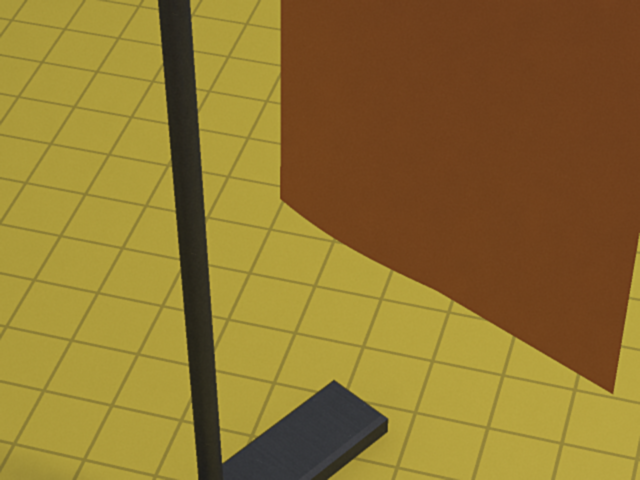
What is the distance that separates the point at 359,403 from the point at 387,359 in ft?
0.129

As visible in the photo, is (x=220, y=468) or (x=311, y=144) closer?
(x=311, y=144)

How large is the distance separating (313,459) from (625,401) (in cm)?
13.3

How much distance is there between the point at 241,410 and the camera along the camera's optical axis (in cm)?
69.3

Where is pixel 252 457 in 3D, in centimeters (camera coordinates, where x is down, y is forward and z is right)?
(8.4, 65.9, -2.6)

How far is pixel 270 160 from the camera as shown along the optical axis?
31.88 inches

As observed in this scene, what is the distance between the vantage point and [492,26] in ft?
1.254

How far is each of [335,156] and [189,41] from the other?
0.246 ft

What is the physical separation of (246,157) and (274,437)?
7.34 inches

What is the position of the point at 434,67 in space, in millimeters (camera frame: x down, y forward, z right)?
(-40, 401, 27)

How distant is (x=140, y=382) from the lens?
2.312ft

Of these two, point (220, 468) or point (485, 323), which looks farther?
point (485, 323)

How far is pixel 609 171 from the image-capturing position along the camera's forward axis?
0.379m

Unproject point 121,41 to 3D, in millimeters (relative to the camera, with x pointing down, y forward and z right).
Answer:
(-102, 881, -102)

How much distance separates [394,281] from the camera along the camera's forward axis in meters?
0.748

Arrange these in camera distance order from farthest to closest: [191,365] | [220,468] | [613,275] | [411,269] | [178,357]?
1. [178,357]
2. [220,468]
3. [191,365]
4. [411,269]
5. [613,275]

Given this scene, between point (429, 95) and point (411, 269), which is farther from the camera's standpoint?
point (411, 269)

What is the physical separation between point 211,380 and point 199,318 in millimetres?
31

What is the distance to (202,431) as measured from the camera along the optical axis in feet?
1.984

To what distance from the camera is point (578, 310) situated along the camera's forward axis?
411 millimetres

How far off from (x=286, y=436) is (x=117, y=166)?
197 millimetres

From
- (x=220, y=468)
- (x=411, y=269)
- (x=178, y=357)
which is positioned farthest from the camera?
(x=178, y=357)

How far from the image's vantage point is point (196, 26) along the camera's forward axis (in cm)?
89.1
